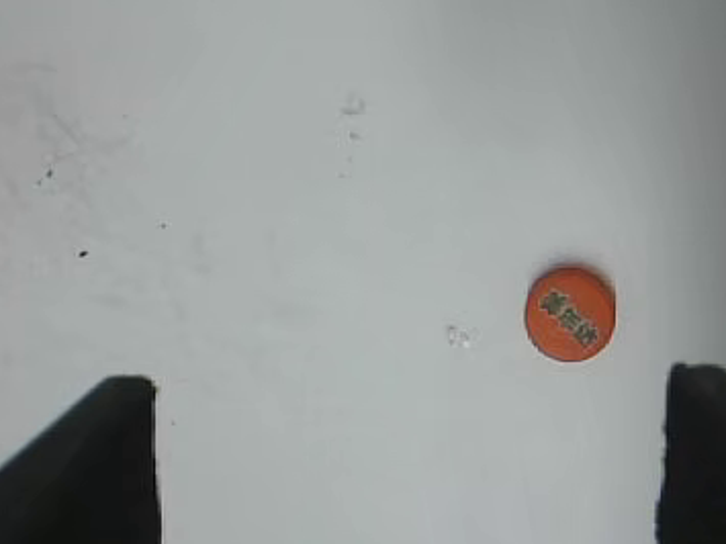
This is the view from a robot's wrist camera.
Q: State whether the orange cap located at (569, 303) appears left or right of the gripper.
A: Right.
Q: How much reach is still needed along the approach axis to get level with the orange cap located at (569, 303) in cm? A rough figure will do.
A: Approximately 18 centimetres.
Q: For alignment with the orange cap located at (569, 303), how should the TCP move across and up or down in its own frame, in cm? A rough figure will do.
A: Right: 5 centimetres, down: 8 centimetres.
